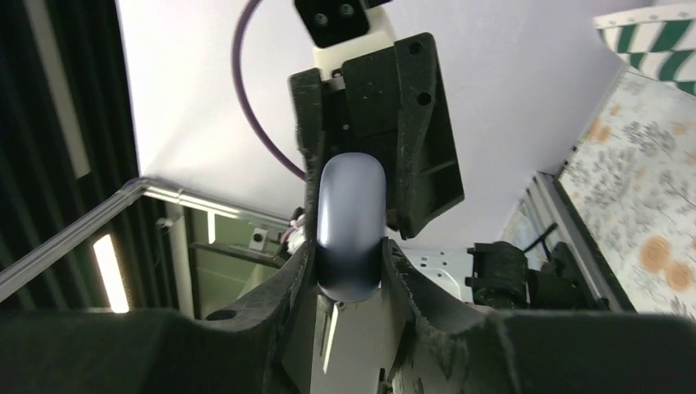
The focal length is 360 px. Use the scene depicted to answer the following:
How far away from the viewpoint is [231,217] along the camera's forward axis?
3.049 feet

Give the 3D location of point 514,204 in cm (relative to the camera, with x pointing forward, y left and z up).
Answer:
(77.5, -35.7, -0.8)

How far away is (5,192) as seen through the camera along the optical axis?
66.14 inches

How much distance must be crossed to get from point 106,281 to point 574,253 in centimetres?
288.1

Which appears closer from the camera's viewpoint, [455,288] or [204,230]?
[455,288]

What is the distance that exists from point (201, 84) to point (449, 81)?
1.703 ft

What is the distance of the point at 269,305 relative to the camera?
7.8 centimetres

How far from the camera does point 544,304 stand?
46.4 centimetres

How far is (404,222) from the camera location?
0.16 metres

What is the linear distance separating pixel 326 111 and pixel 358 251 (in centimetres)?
11.8

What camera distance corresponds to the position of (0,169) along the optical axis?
1.63m

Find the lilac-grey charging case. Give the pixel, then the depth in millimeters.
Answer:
(351, 197), 138 millimeters

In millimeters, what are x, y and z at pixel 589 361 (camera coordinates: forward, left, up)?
(30, -20, -14)

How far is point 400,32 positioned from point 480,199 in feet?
1.28

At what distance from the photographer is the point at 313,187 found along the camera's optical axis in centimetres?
19.0

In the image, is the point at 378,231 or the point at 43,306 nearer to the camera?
the point at 378,231

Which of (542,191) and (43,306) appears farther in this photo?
(43,306)

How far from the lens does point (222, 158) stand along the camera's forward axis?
2.822 ft
